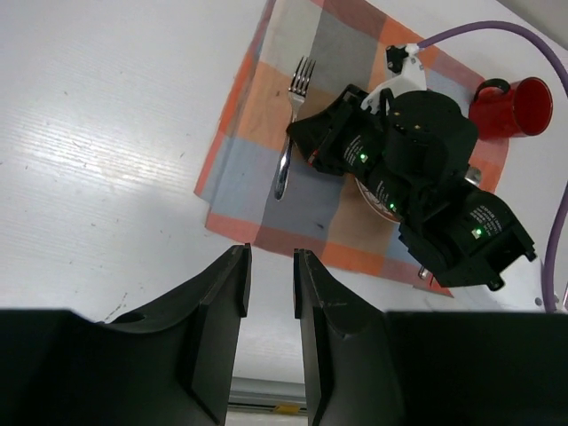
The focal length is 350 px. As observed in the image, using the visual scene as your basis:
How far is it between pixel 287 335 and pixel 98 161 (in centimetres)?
34.0

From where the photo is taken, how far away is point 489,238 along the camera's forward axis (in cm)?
29.0

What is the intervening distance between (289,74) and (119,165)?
0.807ft

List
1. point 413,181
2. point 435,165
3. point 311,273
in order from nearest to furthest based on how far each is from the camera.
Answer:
point 311,273 → point 435,165 → point 413,181

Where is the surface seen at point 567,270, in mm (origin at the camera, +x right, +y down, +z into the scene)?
(590, 112, 718)

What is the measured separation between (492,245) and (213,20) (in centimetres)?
40.0

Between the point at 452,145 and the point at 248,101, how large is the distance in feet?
0.888

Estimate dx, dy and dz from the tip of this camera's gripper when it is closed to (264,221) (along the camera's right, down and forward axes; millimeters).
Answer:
(-20, -10, 319)

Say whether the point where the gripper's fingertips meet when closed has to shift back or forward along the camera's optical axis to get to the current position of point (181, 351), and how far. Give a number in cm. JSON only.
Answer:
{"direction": "back", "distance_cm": 8.2}

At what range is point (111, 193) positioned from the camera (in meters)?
0.408

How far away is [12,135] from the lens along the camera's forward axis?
36.9cm

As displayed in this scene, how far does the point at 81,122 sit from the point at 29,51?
0.085m

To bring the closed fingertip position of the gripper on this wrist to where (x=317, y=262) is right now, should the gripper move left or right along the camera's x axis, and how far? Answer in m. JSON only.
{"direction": "right", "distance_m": 0.018}

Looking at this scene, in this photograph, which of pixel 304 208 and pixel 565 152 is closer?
pixel 304 208

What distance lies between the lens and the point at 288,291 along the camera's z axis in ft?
1.638

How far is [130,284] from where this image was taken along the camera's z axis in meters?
0.423

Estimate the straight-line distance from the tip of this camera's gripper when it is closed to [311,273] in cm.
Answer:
4.3

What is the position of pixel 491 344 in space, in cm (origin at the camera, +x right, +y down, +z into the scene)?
(1.9, 1.2, 3.2)

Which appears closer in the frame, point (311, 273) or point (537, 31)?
point (311, 273)

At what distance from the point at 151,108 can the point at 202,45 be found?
102mm

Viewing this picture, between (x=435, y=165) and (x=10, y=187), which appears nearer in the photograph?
(x=435, y=165)

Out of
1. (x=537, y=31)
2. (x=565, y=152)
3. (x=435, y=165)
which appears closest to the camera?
(x=435, y=165)

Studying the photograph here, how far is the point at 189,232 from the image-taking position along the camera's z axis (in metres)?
0.443

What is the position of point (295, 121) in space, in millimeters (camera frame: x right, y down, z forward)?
(16, -128, 470)

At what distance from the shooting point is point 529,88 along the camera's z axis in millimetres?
537

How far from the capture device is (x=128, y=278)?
422 millimetres

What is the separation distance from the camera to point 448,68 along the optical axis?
0.563 meters
